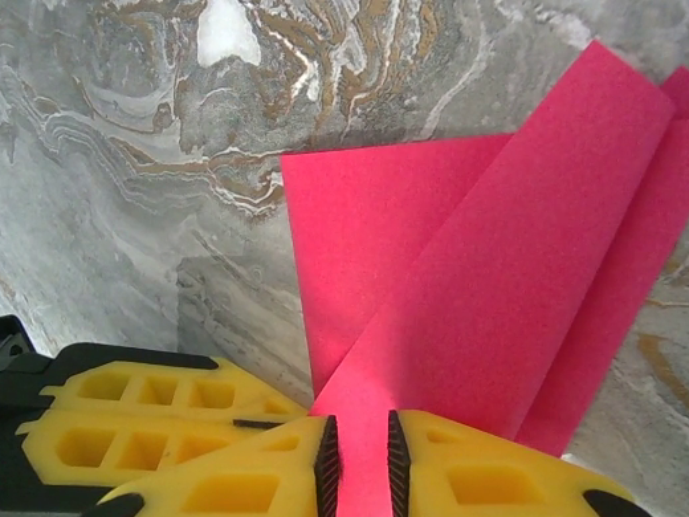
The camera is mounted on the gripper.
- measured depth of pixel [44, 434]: 4.2 in
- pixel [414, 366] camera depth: 3.8 in
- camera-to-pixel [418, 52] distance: 3.6 in
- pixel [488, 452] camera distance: 2.9 in
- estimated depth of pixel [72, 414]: 4.5 in
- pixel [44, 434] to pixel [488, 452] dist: 3.5 in
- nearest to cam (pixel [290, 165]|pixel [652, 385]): pixel [652, 385]
